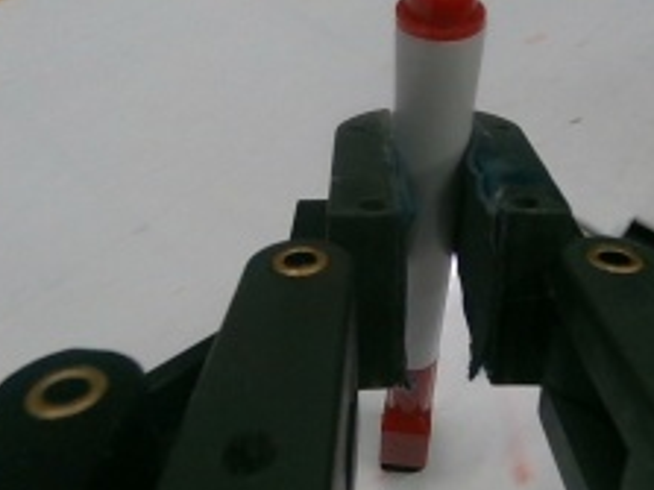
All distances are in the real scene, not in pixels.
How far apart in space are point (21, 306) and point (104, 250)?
0.089ft

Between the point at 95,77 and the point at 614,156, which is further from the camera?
the point at 95,77

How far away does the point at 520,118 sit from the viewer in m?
0.24

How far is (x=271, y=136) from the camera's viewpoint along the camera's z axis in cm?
23.5

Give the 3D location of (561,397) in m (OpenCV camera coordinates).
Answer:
(0.031, 0.020, 0.082)

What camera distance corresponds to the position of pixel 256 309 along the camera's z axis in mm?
70

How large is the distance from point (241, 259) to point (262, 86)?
8.5 cm

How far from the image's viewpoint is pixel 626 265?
0.07 m

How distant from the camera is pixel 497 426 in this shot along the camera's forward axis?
161 mm

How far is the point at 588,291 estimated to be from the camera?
0.07 meters

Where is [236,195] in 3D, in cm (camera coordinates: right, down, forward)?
(-3.0, -1.7, 21.7)

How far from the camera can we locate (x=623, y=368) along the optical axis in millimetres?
60

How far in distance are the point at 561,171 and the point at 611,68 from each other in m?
0.07

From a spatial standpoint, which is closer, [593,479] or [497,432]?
[593,479]

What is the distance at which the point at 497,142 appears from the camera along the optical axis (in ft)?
0.31

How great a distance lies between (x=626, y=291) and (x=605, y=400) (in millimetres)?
12

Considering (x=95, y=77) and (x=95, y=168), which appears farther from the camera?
(x=95, y=77)

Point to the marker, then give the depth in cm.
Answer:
(429, 171), 9.6 cm
